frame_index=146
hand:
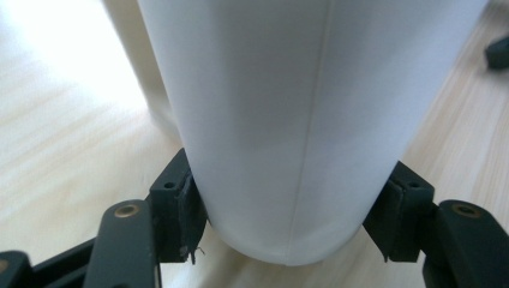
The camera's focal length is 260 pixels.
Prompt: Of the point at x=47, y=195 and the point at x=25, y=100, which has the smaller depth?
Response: The point at x=47, y=195

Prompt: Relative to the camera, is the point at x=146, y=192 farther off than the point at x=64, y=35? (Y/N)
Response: N

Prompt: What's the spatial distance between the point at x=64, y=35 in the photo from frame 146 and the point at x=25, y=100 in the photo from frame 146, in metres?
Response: 0.070 m

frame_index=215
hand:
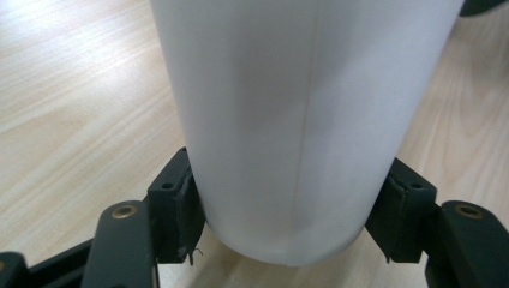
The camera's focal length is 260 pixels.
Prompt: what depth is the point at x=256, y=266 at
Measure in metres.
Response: 0.100 m

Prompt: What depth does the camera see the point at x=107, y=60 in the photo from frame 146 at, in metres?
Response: 0.187 m

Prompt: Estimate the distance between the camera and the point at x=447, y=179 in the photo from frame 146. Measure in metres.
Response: 0.127 m

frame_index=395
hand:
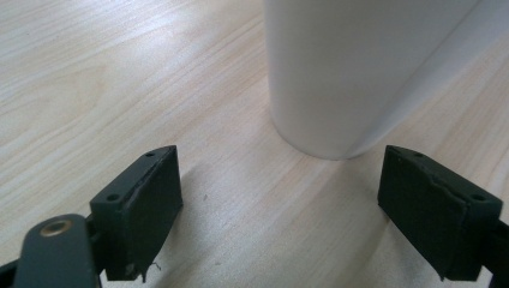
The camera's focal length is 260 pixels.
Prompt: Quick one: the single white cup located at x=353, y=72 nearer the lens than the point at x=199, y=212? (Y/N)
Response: Y

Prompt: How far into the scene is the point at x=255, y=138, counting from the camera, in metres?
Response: 0.116 m

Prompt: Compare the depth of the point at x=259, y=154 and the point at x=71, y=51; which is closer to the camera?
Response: The point at x=259, y=154

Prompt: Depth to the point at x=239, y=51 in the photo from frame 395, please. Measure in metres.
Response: 0.144 m

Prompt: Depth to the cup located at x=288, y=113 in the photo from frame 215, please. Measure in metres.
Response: 0.046 m

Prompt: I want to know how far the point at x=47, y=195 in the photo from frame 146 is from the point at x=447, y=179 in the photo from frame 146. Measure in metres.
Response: 0.197 m

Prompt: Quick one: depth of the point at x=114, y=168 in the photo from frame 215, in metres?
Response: 0.124 m

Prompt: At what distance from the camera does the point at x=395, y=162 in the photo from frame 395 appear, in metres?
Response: 0.083 m

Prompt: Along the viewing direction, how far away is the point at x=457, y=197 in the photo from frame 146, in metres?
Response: 0.121 m

